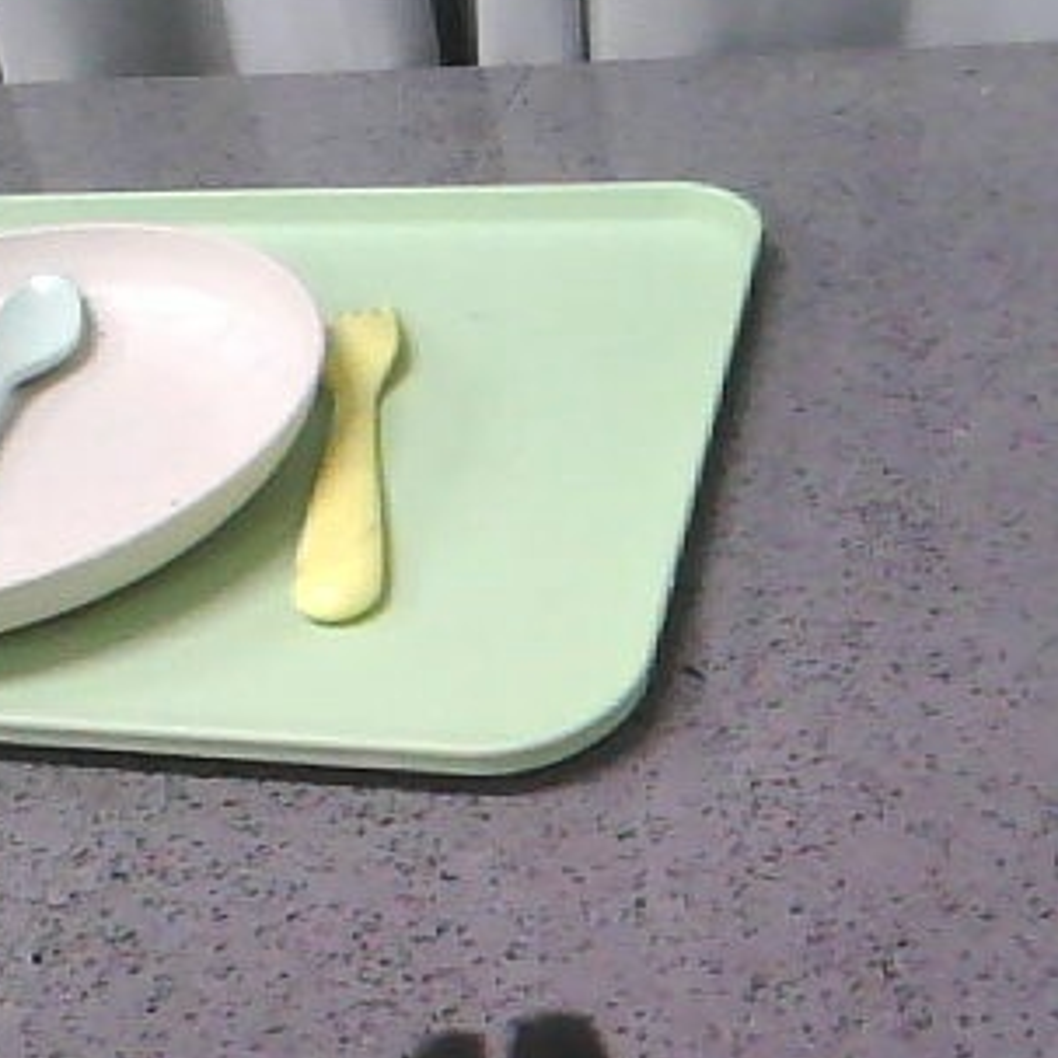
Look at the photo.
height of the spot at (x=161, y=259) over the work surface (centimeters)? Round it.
2
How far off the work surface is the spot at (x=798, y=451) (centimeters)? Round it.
0
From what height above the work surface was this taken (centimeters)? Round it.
25
